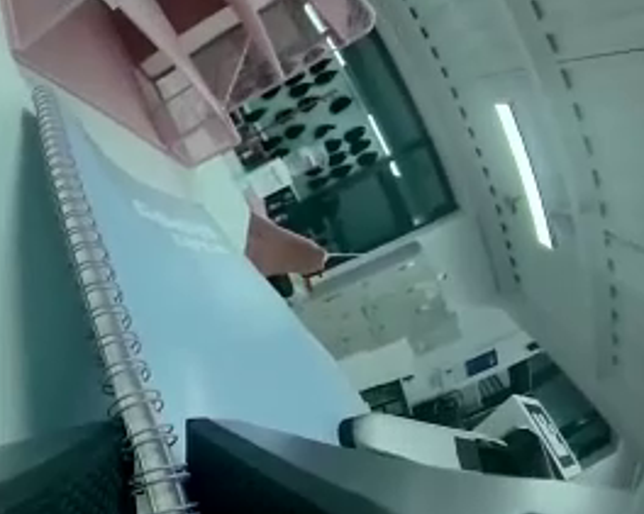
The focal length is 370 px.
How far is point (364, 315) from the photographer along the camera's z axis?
14.615ft

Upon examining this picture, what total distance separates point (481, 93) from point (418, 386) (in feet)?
11.552

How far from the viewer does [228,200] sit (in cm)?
63.7

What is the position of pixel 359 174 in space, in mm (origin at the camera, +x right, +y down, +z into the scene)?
(475, -979, 4633)

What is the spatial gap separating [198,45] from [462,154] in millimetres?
4461

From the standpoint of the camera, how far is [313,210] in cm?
313.0

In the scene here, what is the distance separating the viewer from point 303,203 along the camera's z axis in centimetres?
307.4

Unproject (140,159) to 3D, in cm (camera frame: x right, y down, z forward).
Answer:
(-16.6, -9.5, 31.5)

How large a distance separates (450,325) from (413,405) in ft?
4.333

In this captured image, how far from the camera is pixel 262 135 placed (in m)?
4.318

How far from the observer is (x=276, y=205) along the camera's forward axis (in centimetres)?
456.9

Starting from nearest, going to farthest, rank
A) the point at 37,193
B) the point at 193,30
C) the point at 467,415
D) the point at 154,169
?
the point at 37,193, the point at 154,169, the point at 193,30, the point at 467,415

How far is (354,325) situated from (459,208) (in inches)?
72.22

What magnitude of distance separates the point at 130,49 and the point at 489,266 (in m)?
4.972

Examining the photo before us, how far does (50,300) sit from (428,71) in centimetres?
465.4

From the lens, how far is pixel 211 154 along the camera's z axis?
458 mm

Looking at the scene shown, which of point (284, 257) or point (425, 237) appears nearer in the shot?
point (284, 257)

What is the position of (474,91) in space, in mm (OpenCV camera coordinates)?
(1613, -1594, 3773)

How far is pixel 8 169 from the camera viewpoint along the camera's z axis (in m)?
0.131

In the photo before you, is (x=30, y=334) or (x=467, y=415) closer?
(x=30, y=334)

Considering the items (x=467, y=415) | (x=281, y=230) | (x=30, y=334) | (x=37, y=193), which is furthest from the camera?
(x=467, y=415)

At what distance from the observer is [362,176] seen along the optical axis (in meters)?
4.647
